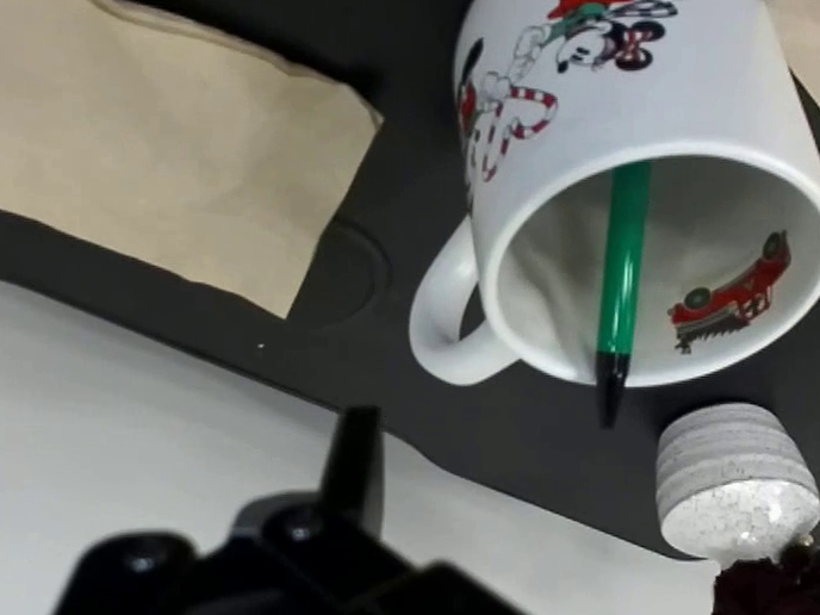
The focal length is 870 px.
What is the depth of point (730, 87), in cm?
19.2
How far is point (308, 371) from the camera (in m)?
0.39
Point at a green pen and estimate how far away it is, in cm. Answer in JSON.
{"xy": [615, 353], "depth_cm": 22.9}
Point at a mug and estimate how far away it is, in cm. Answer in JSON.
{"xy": [620, 69], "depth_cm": 19.4}
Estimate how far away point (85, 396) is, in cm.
47.6
